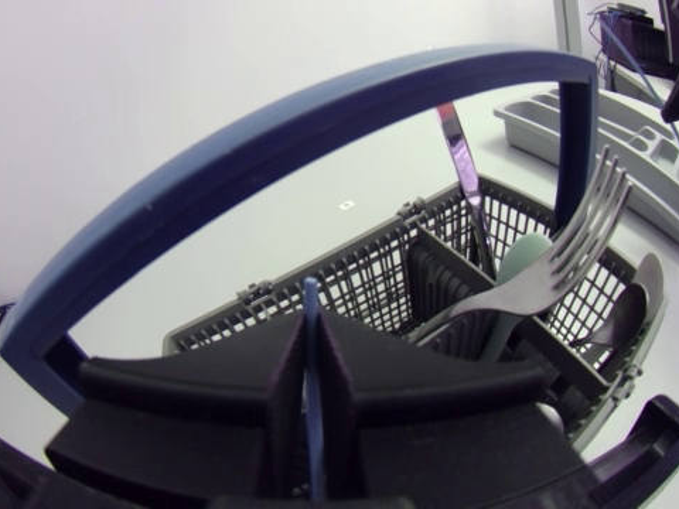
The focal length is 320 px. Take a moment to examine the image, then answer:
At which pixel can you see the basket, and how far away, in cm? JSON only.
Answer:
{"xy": [352, 276], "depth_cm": 19.9}

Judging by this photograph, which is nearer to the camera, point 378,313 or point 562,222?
point 562,222

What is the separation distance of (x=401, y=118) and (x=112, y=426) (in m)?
0.073

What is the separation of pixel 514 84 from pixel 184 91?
57.1cm

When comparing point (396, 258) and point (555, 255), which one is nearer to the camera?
point (555, 255)

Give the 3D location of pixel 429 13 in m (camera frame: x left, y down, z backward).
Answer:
(-0.233, -0.570, -0.591)

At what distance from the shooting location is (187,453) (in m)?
0.035

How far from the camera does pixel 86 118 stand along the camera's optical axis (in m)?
0.397

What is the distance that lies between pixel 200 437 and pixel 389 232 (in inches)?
6.10

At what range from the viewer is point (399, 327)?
0.228 m

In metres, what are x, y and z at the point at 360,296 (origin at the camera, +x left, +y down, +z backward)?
(-0.013, 0.026, -0.201)

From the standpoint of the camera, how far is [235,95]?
0.519 meters

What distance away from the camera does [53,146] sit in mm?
383

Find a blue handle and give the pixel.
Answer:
(311, 296)

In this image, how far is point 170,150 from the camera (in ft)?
1.683

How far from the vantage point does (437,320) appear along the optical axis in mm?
129

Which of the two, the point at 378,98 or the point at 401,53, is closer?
the point at 378,98

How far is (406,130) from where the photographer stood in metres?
0.551

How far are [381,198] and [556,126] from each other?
31.6 cm
